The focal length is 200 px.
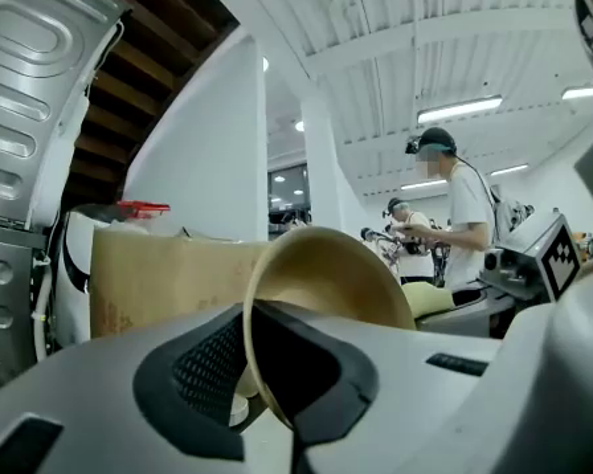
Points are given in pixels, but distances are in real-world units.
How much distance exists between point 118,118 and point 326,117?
73.54 inches

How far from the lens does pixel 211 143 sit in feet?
3.556

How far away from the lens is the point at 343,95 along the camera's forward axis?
2.055 m

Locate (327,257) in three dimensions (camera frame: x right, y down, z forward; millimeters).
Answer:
(22, 15, 148)

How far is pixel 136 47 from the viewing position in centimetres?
70.1

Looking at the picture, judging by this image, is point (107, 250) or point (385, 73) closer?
point (107, 250)

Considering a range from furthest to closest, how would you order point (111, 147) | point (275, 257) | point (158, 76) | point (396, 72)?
point (396, 72) > point (111, 147) > point (158, 76) > point (275, 257)

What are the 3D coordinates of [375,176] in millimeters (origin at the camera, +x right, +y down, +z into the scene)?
(1906, -1362, 4599)

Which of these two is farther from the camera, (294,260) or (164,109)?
(164,109)

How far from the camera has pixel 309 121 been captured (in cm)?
174.7

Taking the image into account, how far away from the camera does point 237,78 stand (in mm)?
1053

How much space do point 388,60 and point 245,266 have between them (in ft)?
7.774

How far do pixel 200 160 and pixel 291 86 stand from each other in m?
1.169

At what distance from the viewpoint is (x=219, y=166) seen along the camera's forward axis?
3.407ft

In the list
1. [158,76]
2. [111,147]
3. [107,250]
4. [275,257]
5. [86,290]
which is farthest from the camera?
[111,147]

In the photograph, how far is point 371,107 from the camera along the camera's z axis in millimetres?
2283

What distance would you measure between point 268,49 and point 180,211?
1.397 m

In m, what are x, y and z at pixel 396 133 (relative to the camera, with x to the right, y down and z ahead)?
(1.670, -1.573, 2.875)

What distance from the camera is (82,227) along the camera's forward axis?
2.206 ft

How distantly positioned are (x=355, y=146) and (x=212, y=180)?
9.336 ft

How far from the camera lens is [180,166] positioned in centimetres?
119.2

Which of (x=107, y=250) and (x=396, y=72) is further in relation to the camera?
(x=396, y=72)

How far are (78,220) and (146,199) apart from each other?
72.8cm
